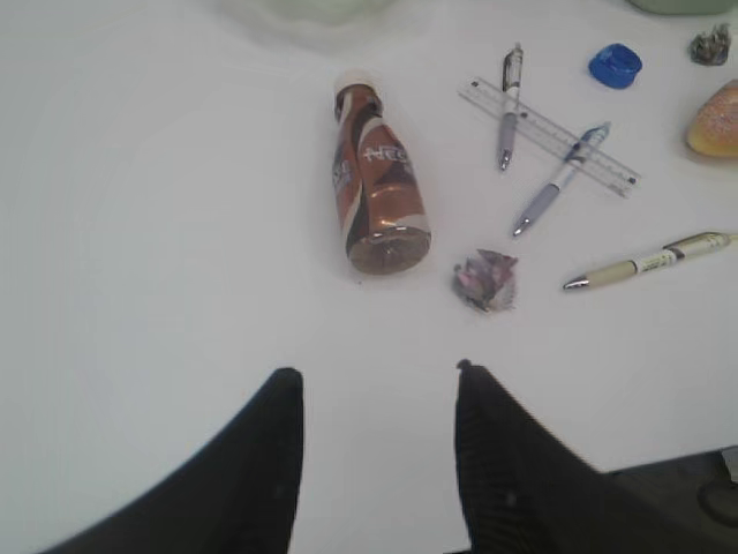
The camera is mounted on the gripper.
(1) Tell me where the bottle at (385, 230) is, measured from the fingertips: x, y, z in centimeters, camera axes x forward, y left, z up.
Solution: 22.8, -0.7, 4.9
